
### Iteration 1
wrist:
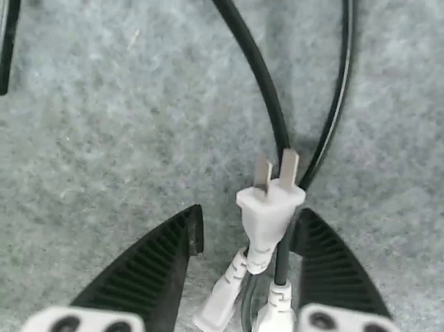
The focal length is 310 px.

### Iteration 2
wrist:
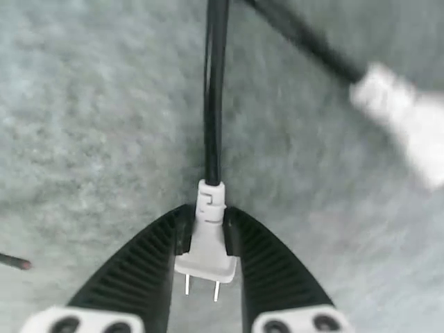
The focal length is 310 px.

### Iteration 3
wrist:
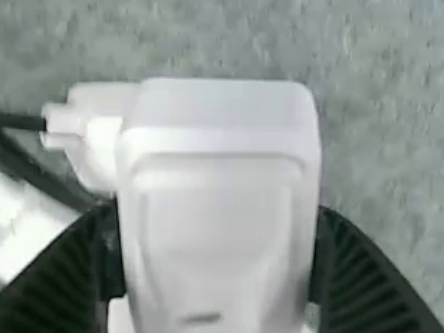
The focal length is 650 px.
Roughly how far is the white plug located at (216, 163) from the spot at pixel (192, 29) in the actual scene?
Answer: approximately 8.6 cm
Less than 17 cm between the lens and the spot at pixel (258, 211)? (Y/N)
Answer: Y
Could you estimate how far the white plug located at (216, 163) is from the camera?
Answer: approximately 11.5 cm
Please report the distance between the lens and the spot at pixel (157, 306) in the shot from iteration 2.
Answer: approximately 8.4 cm
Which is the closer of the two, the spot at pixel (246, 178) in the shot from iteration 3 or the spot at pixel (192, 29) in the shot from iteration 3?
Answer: the spot at pixel (246, 178) in the shot from iteration 3
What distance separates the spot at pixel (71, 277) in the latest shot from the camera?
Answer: approximately 10.6 cm
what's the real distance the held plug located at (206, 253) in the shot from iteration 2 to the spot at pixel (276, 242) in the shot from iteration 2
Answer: approximately 3.1 cm
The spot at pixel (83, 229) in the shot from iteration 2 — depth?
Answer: approximately 13.5 cm
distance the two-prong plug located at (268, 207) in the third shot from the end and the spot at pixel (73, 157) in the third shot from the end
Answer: approximately 8.2 cm
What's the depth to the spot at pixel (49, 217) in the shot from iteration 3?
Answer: approximately 15.6 cm
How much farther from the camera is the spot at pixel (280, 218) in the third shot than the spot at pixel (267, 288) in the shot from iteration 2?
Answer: 2.7 cm
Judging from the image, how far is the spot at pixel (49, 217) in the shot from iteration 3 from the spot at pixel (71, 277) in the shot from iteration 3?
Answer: approximately 5.3 cm
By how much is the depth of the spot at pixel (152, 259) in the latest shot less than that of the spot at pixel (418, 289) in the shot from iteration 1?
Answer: 3.6 cm
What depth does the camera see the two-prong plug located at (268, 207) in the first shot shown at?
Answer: approximately 11.1 cm
